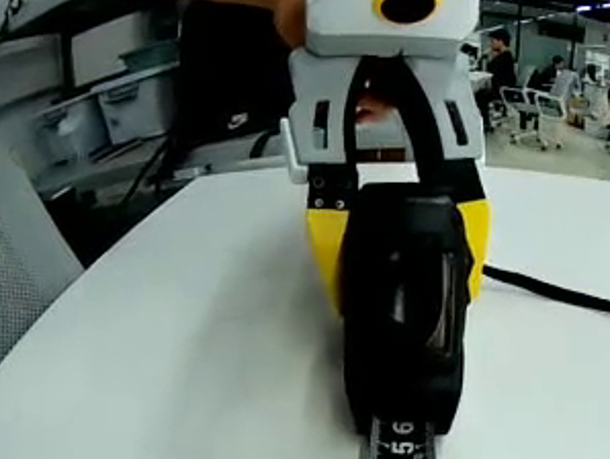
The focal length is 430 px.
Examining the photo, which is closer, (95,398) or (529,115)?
(95,398)

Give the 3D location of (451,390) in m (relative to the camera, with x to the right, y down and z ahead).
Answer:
(0.051, 0.055, 0.137)

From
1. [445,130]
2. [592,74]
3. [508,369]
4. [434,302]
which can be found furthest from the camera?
[592,74]

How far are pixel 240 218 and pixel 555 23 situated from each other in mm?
5980

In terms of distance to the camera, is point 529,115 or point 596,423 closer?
point 596,423

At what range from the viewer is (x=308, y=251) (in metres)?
0.324

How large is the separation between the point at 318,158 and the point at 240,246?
0.540 feet

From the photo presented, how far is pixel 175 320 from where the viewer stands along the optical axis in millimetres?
259

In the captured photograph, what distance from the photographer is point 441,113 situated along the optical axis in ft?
0.669

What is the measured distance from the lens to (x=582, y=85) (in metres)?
4.316

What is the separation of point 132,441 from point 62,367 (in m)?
0.094

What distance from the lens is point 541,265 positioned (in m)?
0.274

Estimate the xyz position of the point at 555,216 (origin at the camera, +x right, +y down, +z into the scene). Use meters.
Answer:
(0.229, -0.023, 0.358)

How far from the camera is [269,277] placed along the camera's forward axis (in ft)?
0.959

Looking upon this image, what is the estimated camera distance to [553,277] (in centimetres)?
25.7

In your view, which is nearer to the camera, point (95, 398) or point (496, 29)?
point (95, 398)

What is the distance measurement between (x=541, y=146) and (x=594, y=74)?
192.0 centimetres

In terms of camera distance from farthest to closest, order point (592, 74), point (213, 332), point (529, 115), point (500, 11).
1. point (500, 11)
2. point (592, 74)
3. point (529, 115)
4. point (213, 332)

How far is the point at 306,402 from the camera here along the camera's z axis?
182 millimetres

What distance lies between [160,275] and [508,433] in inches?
10.39

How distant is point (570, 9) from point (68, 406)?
643.4cm

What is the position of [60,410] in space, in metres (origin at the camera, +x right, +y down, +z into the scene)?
(-0.140, 0.084, 0.196)

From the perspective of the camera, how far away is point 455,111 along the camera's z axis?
205 millimetres
